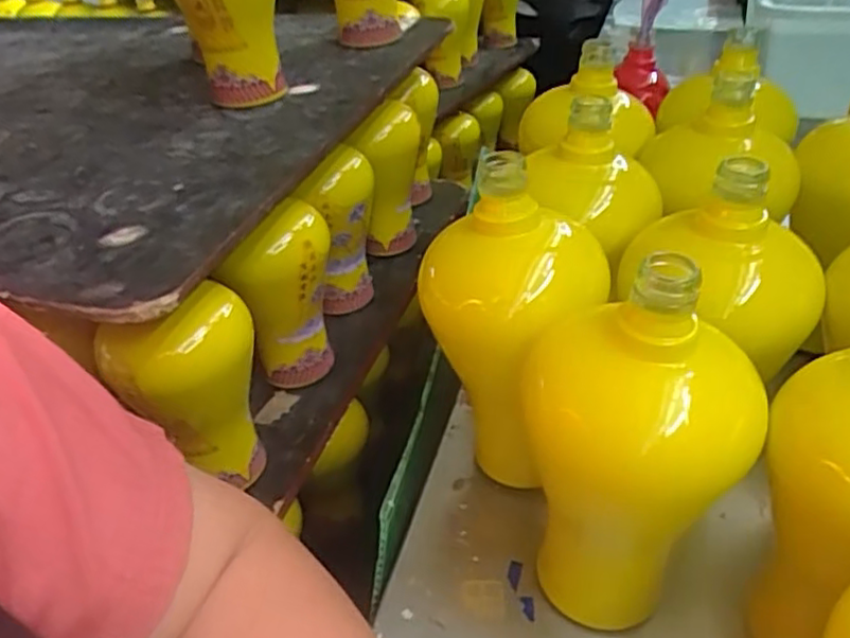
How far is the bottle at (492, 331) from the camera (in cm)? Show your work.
Edge pixels: (583, 225), (489, 478)
Physical size: about 16.2 cm
Apparent size = sqrt((583 - 489)^2 + (478 - 225)^2) = 270 px
Focal length: about 710 px
Distance from the camera = focal length * physical size / apparent size = 710 * 16.2 / 270 = 42.6 cm
